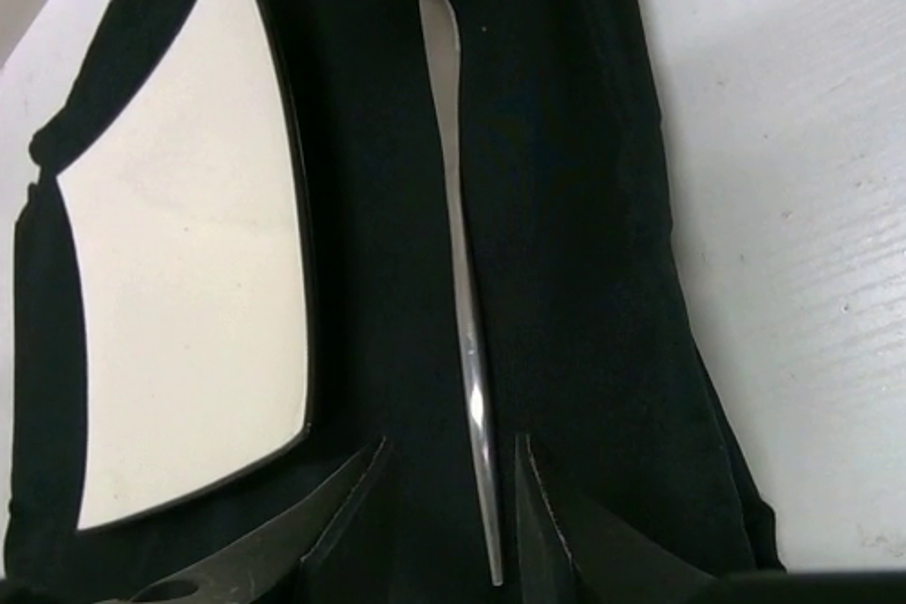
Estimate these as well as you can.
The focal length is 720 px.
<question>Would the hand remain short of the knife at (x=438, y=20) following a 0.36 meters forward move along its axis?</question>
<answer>No</answer>
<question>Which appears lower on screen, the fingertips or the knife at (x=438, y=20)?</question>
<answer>The fingertips</answer>
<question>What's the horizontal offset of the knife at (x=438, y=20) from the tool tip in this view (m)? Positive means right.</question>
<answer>-0.009</answer>
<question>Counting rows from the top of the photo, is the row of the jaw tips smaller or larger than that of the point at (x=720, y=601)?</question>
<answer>Smaller</answer>
